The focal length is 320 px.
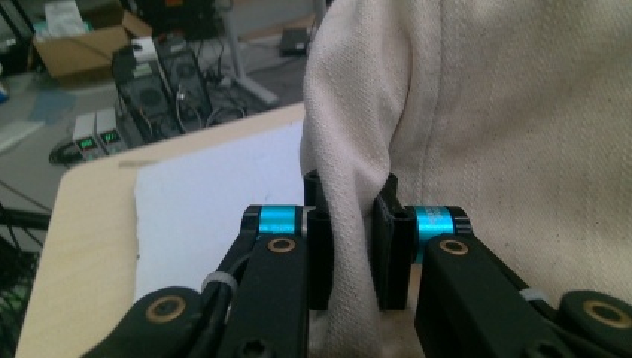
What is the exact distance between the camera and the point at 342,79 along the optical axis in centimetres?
9.6

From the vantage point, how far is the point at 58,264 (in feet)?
1.006

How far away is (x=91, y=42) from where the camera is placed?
76.11 inches

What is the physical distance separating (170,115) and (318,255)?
4.937ft

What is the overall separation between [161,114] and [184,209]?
1222 mm

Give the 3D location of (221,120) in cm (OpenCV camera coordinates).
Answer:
(-47.9, -29.7, 163.2)

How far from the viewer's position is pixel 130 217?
1.135 feet

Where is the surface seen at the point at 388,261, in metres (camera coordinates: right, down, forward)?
(0.018, 0.021, 0.082)

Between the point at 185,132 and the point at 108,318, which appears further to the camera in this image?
the point at 185,132

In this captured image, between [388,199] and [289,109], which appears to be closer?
[388,199]

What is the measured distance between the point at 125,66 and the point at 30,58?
1.566 m

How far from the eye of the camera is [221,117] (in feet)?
5.462

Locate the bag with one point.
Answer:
(483,134)

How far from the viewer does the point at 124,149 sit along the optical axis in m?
1.421

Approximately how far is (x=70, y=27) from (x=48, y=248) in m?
2.250

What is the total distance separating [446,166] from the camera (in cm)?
13.7

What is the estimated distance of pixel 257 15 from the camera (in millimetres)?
1794

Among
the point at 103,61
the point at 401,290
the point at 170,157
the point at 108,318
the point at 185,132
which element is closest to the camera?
the point at 401,290
